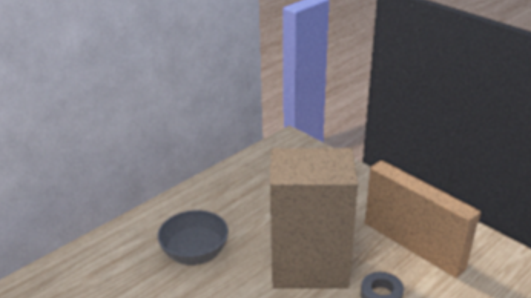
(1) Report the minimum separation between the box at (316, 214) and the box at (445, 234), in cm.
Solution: 7 cm
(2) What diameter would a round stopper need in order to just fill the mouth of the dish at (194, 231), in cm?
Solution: 10 cm
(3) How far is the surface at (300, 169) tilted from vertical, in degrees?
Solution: 90°
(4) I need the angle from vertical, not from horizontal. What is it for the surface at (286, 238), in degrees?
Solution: 0°
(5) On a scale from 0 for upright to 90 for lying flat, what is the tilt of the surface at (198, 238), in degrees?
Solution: 90°
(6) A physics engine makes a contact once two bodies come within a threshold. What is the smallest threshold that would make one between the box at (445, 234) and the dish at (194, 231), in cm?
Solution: 22 cm
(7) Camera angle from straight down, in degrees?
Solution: 57°
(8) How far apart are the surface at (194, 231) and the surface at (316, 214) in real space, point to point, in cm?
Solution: 26 cm
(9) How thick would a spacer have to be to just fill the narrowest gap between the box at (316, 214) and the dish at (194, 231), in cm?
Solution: 7 cm
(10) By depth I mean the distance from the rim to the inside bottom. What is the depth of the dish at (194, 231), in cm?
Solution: 3 cm
